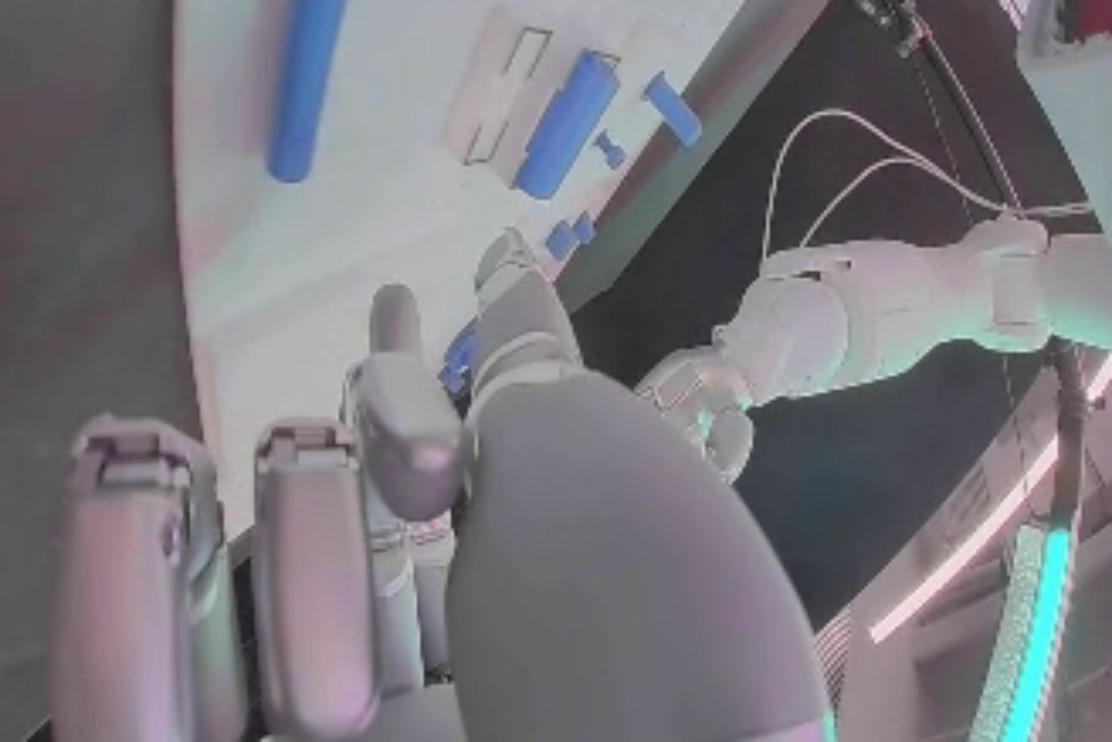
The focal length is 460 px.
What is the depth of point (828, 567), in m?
0.914
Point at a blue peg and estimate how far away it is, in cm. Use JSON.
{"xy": [310, 59], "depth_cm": 9.2}
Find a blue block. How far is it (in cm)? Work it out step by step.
Position in the image: (567, 120)
Edge pixels: (527, 190), (608, 57)
Span in pixels = √((608 − 527)² + (190 − 57)²) = 156 px
True span ≈ 6.3 cm
Distance from the camera = focal length × true span ÷ span in pixels = 460 × 6.3 ÷ 156 = 18.6 cm
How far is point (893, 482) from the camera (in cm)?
78.1
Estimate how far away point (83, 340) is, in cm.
11.0
